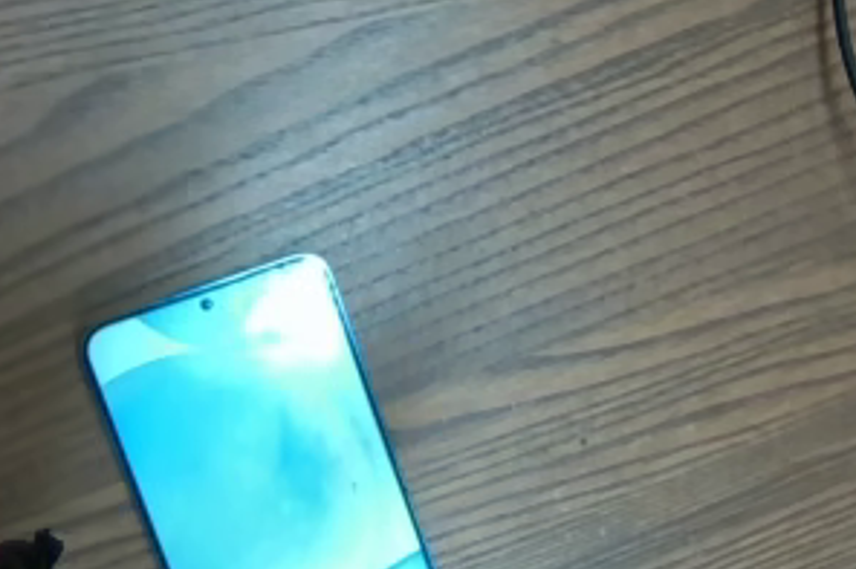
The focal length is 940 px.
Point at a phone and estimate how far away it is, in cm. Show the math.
Pixel: (264, 480)
Opposite edges: (166, 568), (400, 485)
Apparent size = sqrt((400 - 166)^2 + (568 - 485)^2) = 248 px
Real size ≈ 7.3 cm
Distance from the camera = focal length * real size / apparent size = 940 * 7.3 / 248 = 27.7 cm
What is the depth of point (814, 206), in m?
0.355
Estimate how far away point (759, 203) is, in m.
0.347
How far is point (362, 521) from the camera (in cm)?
29.2
